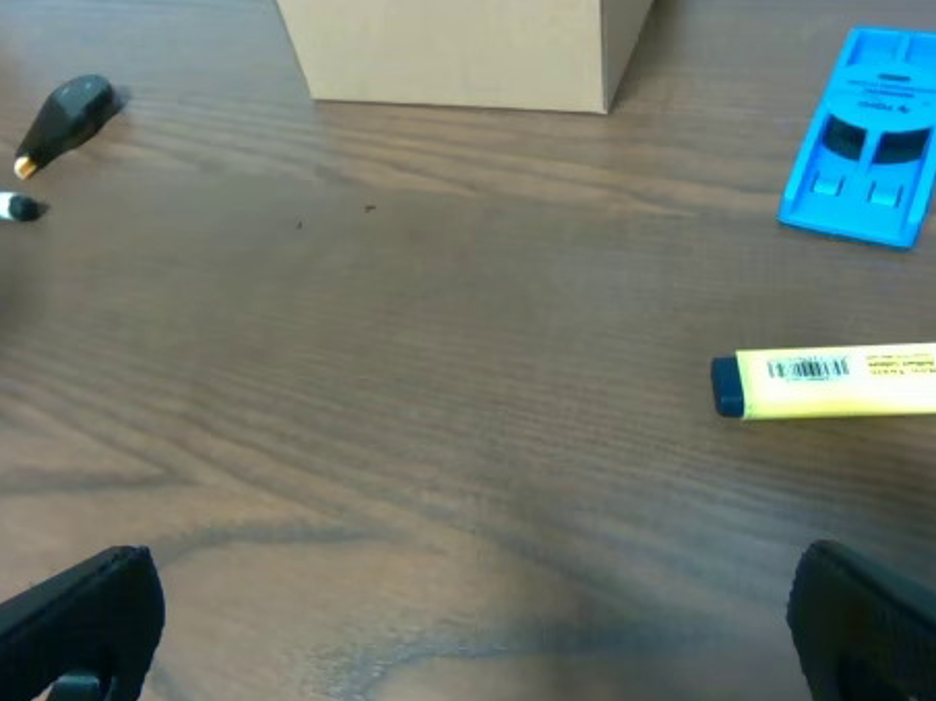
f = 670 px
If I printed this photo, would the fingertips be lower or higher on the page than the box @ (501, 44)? lower
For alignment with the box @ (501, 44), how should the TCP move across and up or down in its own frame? 1.4 cm to the right; 7.2 cm up
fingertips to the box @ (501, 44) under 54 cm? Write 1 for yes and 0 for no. 1
